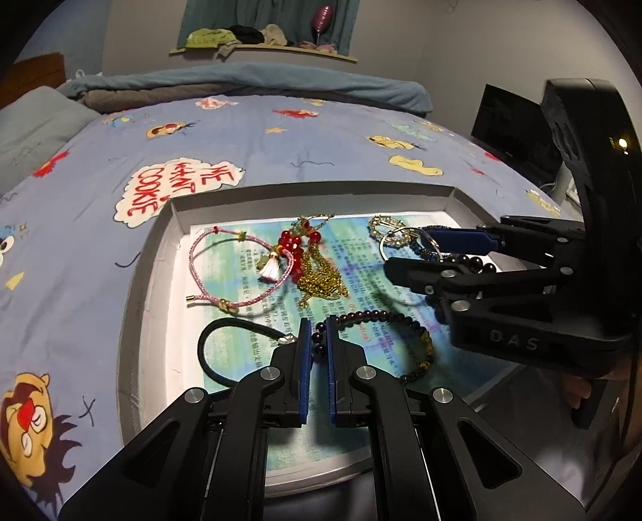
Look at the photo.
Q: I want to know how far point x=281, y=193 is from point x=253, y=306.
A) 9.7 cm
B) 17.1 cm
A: A) 9.7 cm
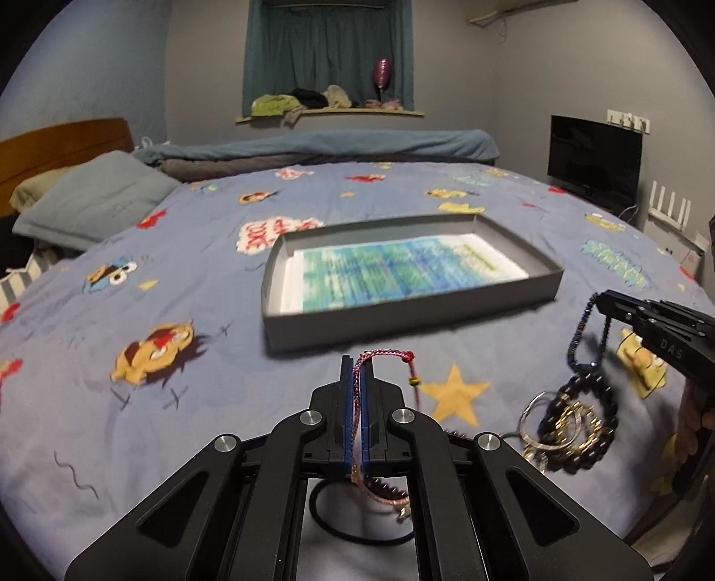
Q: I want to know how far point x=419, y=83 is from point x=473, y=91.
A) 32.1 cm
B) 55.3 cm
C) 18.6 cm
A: B) 55.3 cm
